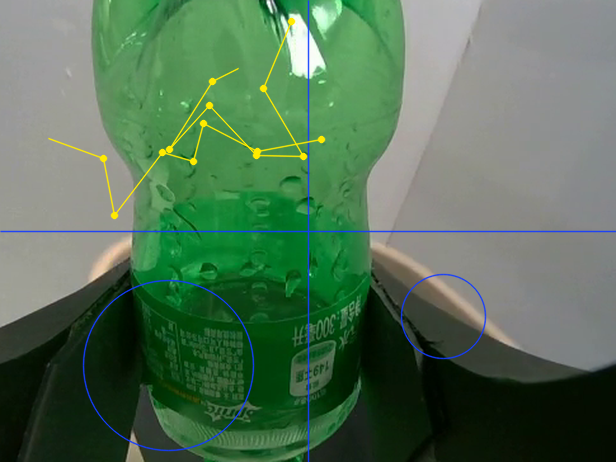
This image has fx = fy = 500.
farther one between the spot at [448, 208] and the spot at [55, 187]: the spot at [448, 208]
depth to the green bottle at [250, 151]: 0.097 m
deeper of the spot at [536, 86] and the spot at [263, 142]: the spot at [536, 86]
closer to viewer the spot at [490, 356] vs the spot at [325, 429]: the spot at [490, 356]
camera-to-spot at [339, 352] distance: 0.115 m
